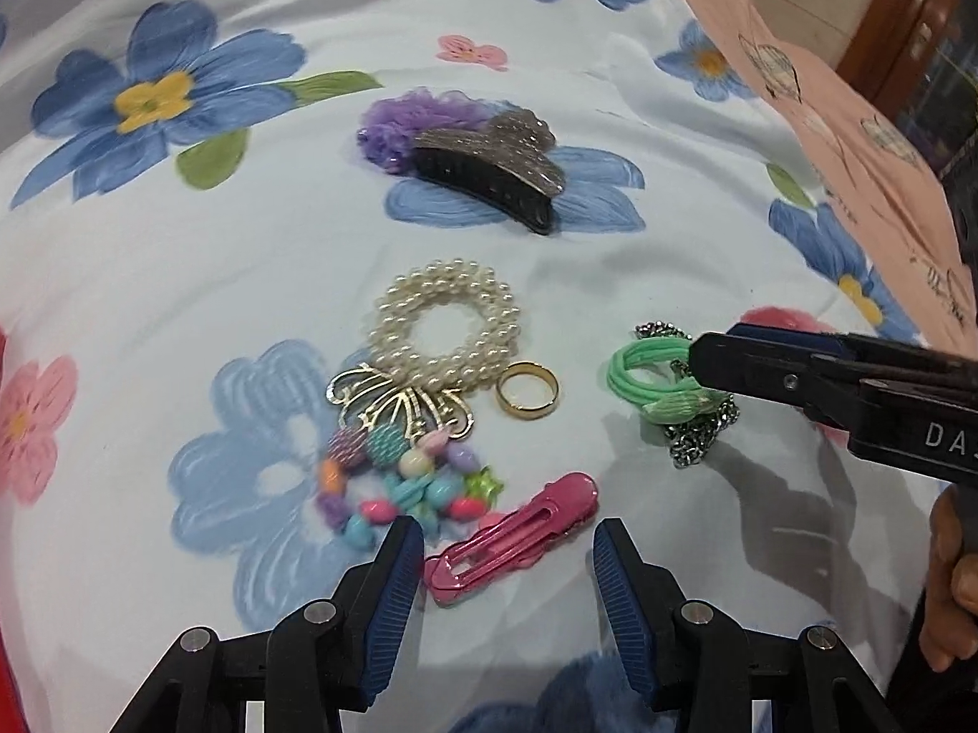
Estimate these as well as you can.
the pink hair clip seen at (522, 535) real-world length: 2 inches
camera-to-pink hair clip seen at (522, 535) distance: 5 inches
